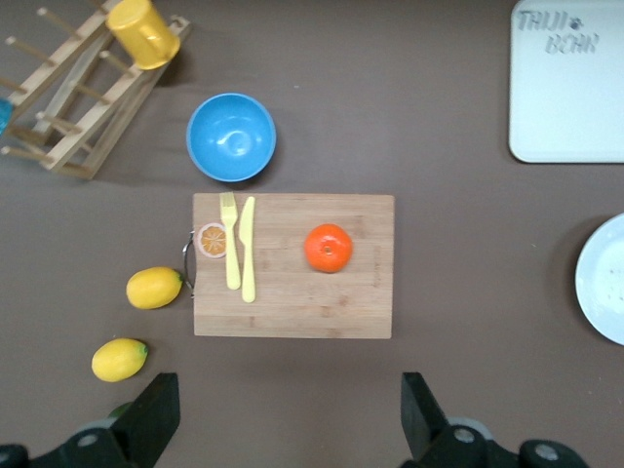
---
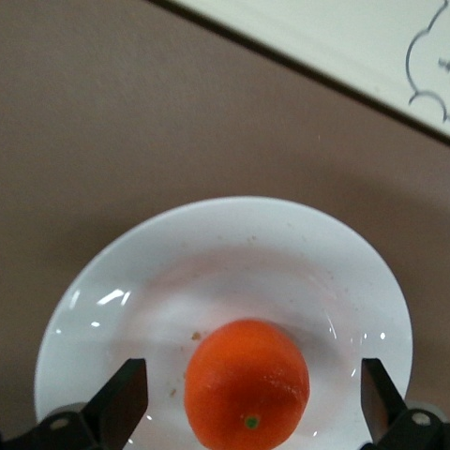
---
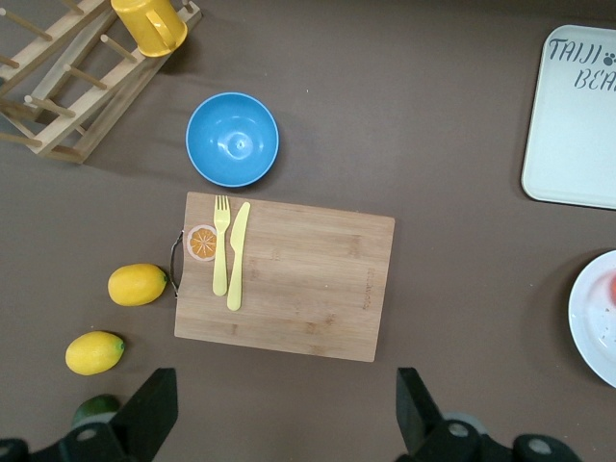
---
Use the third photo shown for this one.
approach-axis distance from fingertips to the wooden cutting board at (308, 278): 17 inches.
